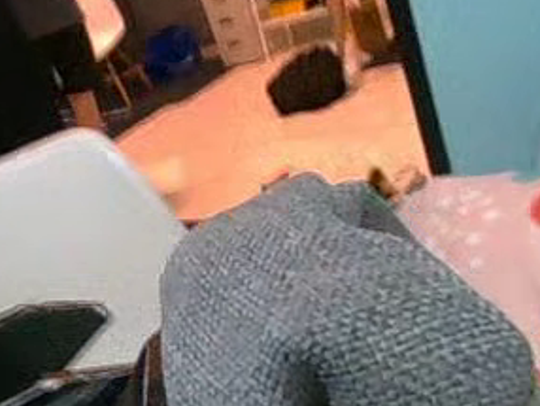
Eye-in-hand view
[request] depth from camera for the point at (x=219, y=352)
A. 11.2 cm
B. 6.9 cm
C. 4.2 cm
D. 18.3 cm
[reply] B.
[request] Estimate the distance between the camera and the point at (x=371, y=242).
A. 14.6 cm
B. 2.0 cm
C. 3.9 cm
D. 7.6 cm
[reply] D.
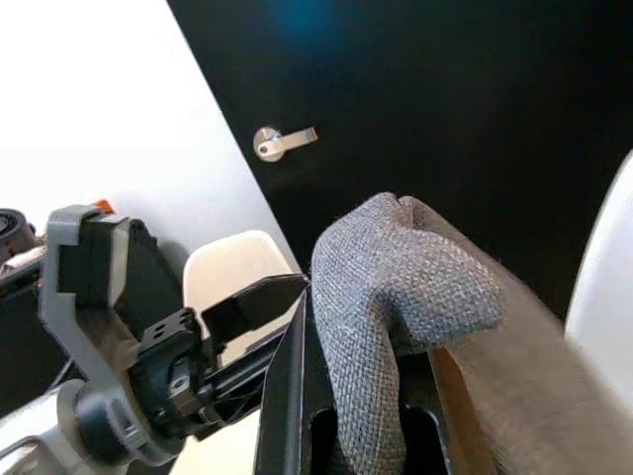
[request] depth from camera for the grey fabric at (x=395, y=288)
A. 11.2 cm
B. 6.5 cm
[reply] B.
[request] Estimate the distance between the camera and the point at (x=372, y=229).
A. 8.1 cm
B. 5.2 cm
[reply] A.
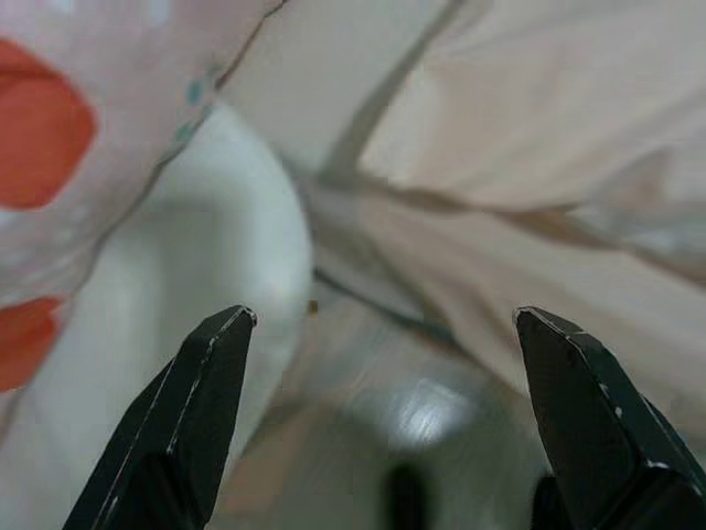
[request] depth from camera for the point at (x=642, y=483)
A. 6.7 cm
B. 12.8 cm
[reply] A.
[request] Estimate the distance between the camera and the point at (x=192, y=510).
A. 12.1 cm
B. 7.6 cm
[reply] B.
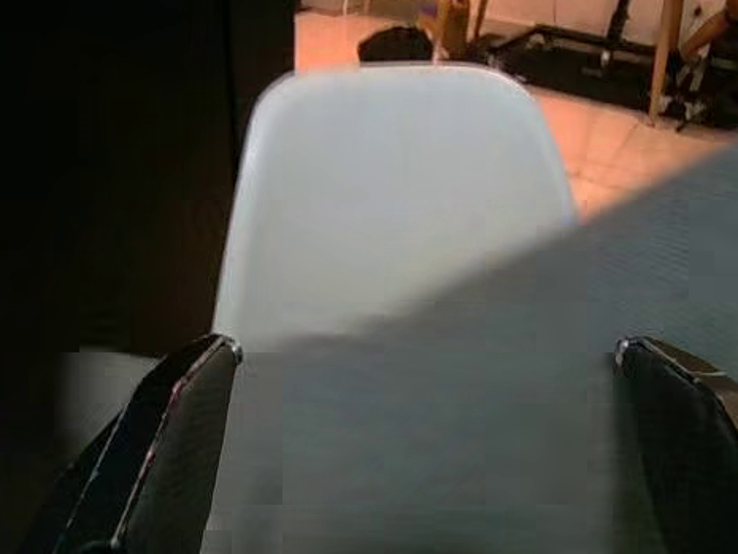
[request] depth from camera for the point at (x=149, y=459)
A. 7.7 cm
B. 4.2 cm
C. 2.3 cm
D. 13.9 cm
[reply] A.
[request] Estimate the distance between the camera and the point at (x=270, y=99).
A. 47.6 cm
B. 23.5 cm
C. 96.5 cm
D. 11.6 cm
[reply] A.
